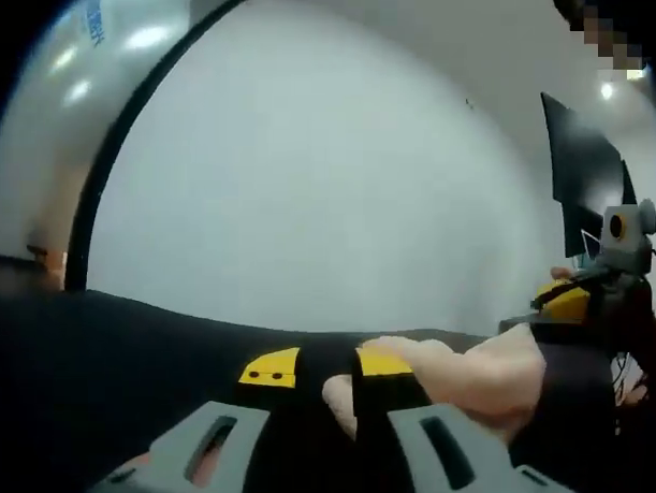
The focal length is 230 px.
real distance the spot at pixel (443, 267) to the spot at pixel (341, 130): 27.0 inches.
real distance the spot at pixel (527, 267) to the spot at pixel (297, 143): 76.7 inches.
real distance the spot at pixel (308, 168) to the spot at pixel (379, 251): 14.0 inches.
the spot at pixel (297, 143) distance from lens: 26.4 inches.
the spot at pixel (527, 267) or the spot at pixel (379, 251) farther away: The spot at pixel (527, 267).
